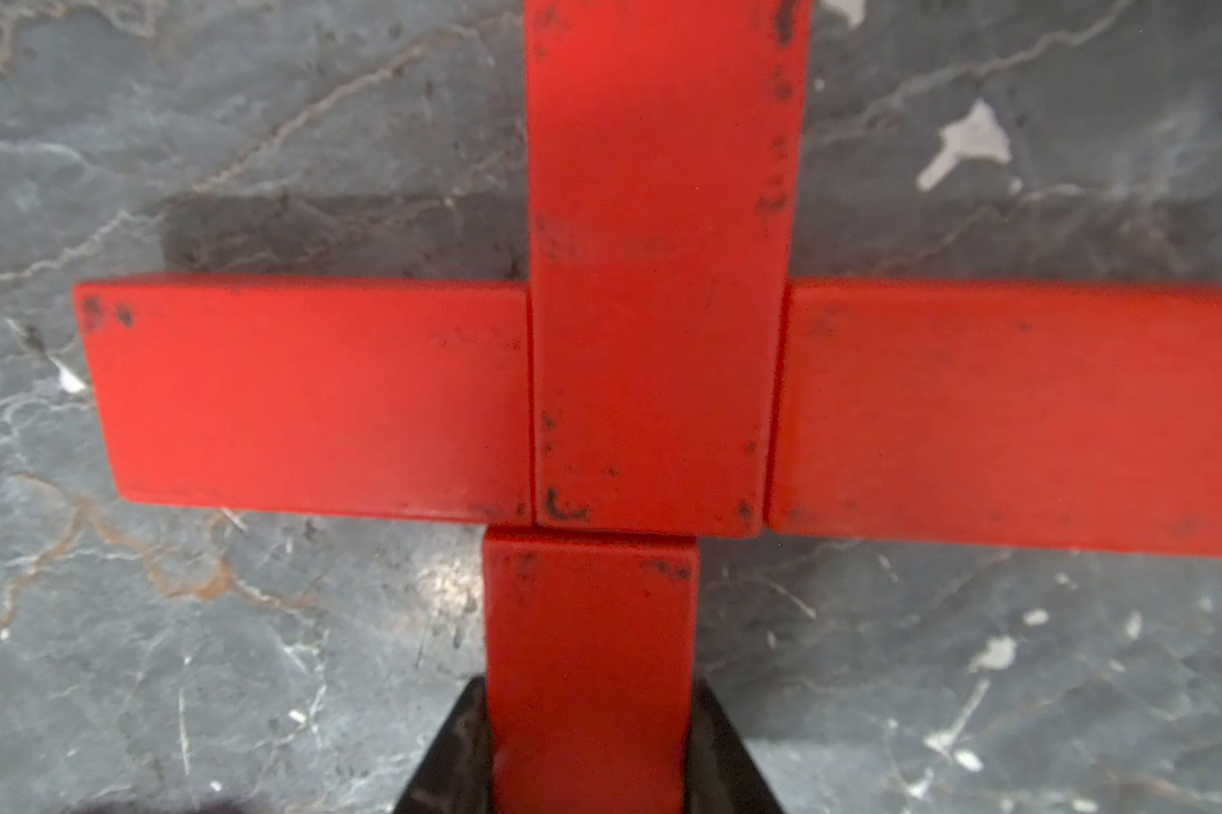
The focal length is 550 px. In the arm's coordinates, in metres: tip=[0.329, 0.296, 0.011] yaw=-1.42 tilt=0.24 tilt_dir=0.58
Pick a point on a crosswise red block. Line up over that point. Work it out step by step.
Crosswise red block: at (292, 394)
Spot straight below the gripper: (599, 705)
Error right in the image ≈ -0.039 m
Error up in the image ≈ 0.055 m
Image right, in the arm's axes = (cos(yaw), sin(yaw)) = (cos(-1.42), sin(-1.42)) = (0.150, -0.989)
Image up, in the arm's axes = (-sin(yaw), cos(yaw)) = (0.989, 0.150)
Move = error right * image right + error up * image up = -0.039 * (0.150, -0.989) + 0.055 * (0.989, 0.150) = (0.049, 0.047) m
Goal = tip + move = (0.329, 0.296) + (0.049, 0.047) = (0.378, 0.343) m
Distance to move = sqrt(0.049^2 + 0.047^2) = 0.068 m
Lined up before the move (within 0.02 m)? 0.068 >= 0.02, so no
